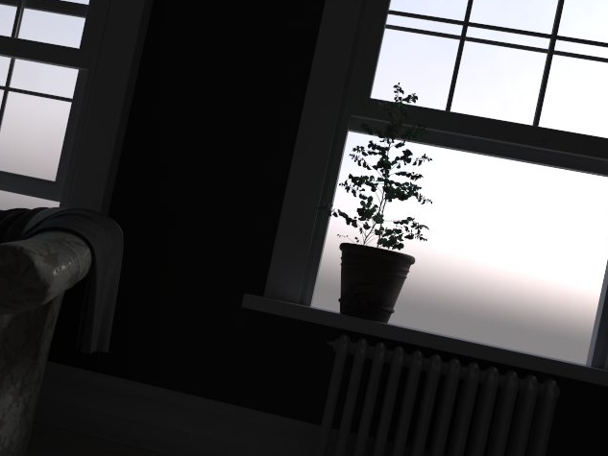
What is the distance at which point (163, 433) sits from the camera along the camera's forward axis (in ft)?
14.3

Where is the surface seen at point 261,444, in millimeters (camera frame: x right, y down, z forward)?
(-216, 1116, 4330)

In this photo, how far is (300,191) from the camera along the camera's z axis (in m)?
4.31

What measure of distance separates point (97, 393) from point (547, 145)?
261 centimetres

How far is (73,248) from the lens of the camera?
3042mm

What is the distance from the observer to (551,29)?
4.33 m

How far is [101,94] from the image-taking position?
4.44 m

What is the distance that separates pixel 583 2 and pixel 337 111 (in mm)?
1297

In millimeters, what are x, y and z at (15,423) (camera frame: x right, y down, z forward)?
(-1130, 769, 3239)

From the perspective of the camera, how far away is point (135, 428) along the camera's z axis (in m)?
4.37

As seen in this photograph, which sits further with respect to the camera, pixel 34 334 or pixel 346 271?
pixel 346 271

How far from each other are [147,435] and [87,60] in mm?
2009

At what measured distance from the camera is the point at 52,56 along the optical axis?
14.8ft

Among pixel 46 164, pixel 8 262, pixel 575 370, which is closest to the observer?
pixel 8 262

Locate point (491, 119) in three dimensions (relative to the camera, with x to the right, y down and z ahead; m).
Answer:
(0.91, -0.53, 4.29)

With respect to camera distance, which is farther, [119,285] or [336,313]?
[119,285]

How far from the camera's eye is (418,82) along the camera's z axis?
4.36 metres

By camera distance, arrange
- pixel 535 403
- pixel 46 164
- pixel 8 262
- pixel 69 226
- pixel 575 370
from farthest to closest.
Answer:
pixel 46 164 → pixel 535 403 → pixel 575 370 → pixel 69 226 → pixel 8 262

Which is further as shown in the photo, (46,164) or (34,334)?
(46,164)

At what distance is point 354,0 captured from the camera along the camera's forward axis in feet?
14.3

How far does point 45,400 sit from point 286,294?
143 cm

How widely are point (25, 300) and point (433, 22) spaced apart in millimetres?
2573

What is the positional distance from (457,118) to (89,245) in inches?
80.1
